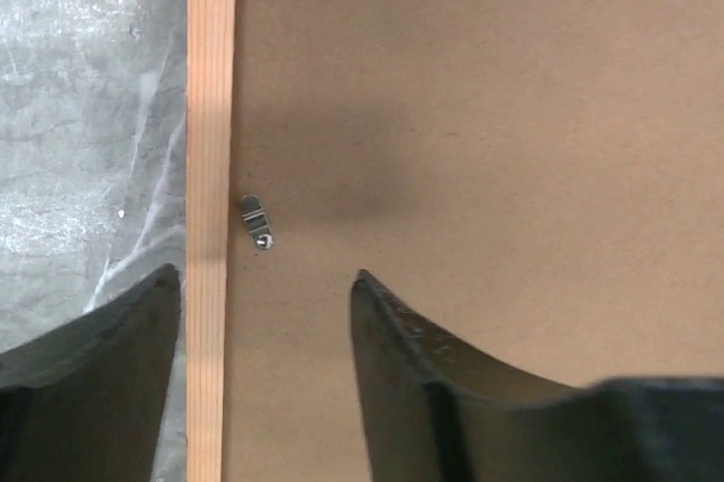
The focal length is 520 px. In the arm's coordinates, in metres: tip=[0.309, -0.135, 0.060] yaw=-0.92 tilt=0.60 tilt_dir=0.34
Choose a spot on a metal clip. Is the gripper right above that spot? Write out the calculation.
Metal clip: at (255, 216)
Where the gripper would land: (248, 232)
Gap right in the image ≈ 0.003 m
Gap up in the image ≈ 0.007 m
Image right, in the arm's axes = (cos(yaw), sin(yaw)) = (cos(-0.92), sin(-0.92)) = (0.606, -0.796)
Image up, in the arm's axes = (-sin(yaw), cos(yaw)) = (0.796, 0.606)
Move = gap right × image right + gap up × image up = 0.003 × (0.606, -0.796) + 0.007 × (0.796, 0.606) = (0.007, 0.002) m
Goal = tip + move = (0.309, -0.135) + (0.007, 0.002) = (0.316, -0.133) m
Length of the move = √(0.007² + 0.002²) = 0.007 m
Lined up (within 0.02 m)? 0.007 < 0.02, so yes
